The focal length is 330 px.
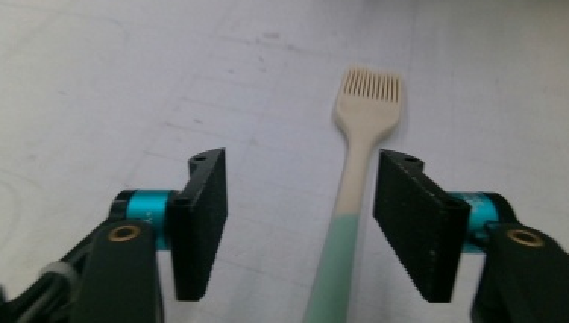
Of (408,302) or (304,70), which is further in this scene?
(304,70)

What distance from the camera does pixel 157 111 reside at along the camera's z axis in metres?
0.17

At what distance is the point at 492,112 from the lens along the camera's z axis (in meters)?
0.17

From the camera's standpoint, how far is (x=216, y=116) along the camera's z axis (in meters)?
0.17

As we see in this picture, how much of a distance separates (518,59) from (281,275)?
188mm

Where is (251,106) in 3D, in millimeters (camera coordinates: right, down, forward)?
(-18, -29, 175)

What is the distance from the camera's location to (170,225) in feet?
0.24

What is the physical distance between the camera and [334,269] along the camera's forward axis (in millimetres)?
122

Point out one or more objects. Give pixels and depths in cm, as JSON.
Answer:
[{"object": "brush", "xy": [366, 129], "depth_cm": 16.3}]

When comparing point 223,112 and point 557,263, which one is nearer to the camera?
point 557,263

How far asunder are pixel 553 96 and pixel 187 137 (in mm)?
193

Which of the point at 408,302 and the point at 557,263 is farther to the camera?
the point at 408,302

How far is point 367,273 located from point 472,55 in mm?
153

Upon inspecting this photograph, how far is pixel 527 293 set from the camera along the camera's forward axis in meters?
0.06

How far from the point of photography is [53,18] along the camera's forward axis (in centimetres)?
22.8

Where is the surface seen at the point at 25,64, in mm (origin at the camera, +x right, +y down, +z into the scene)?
(-163, -61, 198)

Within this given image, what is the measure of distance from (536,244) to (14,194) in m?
0.19

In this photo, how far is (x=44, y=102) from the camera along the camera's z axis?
0.584 feet
